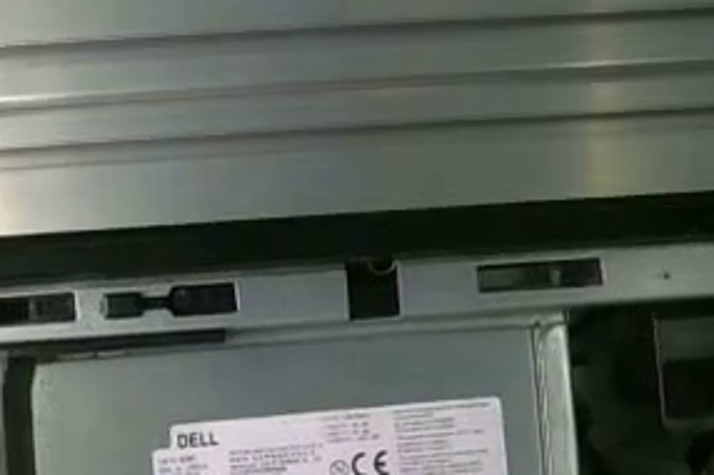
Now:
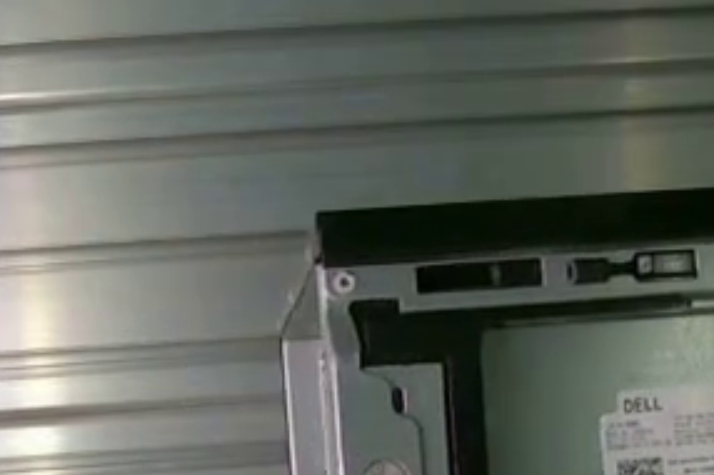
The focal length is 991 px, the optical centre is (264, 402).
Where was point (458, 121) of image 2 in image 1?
[201, 138]
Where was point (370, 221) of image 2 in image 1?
out of view
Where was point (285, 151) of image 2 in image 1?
[27, 169]
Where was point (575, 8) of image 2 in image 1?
[323, 24]
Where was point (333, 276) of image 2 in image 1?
out of view
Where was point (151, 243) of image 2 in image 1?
out of view
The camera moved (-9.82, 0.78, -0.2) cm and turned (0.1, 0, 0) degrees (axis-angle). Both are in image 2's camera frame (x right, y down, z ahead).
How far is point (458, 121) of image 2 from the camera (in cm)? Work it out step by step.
In image 1: (201, 138)
Lens distortion: small
Without the rotation = (201, 138) rotated by (-0.1, 0, 0) degrees = (201, 140)
Disparity in x = 201 - 458 = -257 px
Pixels from centre = 201 - 264 = -63 px
Depth = (focal length * move right - pixels from centre * move ahead) / disparity = (991 * (-9.82) - (-63) * (-0.2)) / (-257) = (-9731.62 - 12.6) / (-257) = -9744.22 / (-257) = 37.9 cm
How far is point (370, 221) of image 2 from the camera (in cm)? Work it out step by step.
In image 1: out of view, so can't triangulate
Depth: about 20.6 cm
